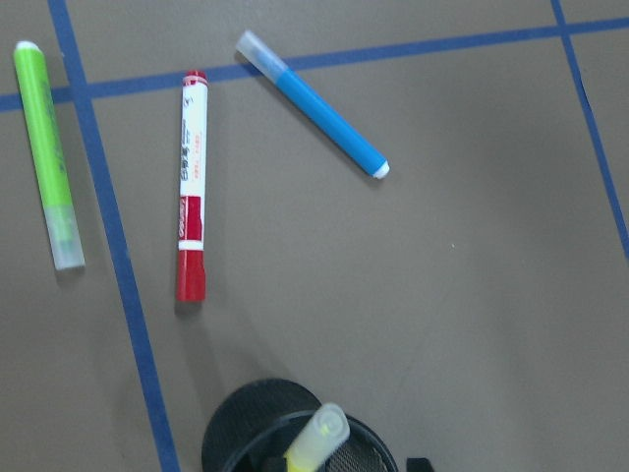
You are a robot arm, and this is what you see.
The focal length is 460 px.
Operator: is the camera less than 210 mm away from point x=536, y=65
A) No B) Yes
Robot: A
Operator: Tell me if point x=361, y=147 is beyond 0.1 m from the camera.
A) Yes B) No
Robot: A
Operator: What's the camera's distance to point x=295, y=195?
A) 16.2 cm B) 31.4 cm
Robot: B
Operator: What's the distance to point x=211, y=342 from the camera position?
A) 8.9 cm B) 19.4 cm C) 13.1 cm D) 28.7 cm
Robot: D
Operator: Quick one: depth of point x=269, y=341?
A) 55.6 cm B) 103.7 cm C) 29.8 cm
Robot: C
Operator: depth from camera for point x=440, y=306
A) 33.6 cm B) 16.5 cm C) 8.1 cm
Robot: A
